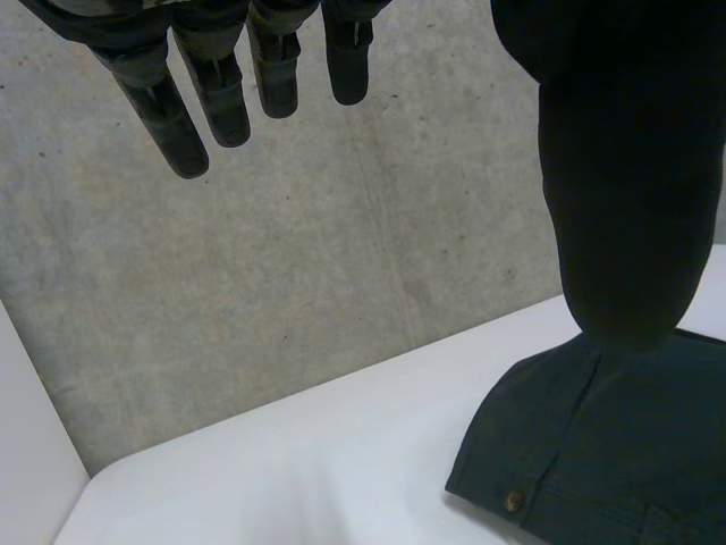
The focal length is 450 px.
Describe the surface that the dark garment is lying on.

a smooth white surface

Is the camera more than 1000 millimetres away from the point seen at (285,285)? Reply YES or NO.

NO

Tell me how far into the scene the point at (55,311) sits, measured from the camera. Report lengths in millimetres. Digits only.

654

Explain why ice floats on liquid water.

Ice floats because it is less dense than liquid water.

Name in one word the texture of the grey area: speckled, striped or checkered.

Speckled

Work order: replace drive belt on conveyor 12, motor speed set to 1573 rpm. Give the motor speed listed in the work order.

1573 rpm

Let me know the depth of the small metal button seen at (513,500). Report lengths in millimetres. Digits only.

378

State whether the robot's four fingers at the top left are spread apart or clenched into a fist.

The four fingers are spread apart.

